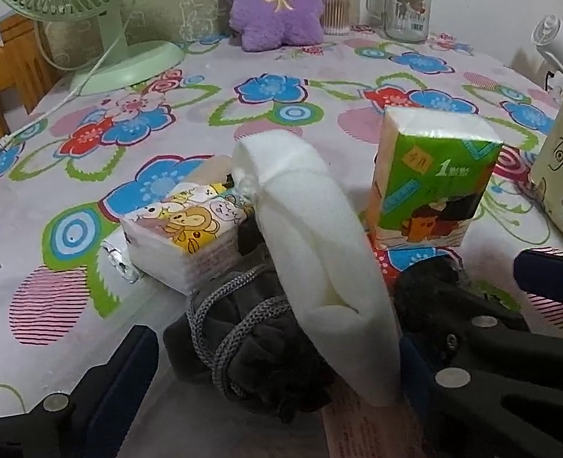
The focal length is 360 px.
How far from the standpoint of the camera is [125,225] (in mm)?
157

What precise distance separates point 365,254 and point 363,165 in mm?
157

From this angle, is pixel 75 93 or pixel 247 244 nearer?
pixel 247 244

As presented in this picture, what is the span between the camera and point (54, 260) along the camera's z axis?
7.56 inches

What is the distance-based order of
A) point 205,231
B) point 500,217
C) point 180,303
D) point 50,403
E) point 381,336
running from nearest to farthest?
point 50,403 < point 381,336 < point 205,231 < point 180,303 < point 500,217

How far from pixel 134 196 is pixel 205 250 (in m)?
0.117

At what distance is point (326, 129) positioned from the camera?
28.2 centimetres

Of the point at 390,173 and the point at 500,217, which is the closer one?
the point at 390,173

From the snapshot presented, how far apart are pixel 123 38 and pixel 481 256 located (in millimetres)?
501

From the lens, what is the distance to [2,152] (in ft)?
1.038

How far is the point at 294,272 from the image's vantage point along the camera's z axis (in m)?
0.099

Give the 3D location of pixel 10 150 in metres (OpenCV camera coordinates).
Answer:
(-0.307, -0.092, 0.315)

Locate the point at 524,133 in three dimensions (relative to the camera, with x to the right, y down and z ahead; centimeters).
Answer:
(23.9, -9.5, 28.4)

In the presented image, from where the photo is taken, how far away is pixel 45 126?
34.5cm

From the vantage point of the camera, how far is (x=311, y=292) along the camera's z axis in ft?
0.316

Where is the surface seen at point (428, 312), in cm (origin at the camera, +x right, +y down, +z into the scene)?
(4.9, 2.7, 11.0)

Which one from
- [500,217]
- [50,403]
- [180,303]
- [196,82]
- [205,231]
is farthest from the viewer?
[196,82]

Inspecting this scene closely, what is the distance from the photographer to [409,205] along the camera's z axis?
16.1 centimetres

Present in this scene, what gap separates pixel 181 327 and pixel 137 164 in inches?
6.92

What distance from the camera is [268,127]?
290mm

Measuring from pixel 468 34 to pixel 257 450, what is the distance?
2.807 feet

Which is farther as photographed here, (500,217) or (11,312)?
(500,217)

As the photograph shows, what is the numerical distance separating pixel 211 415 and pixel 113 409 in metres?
0.065
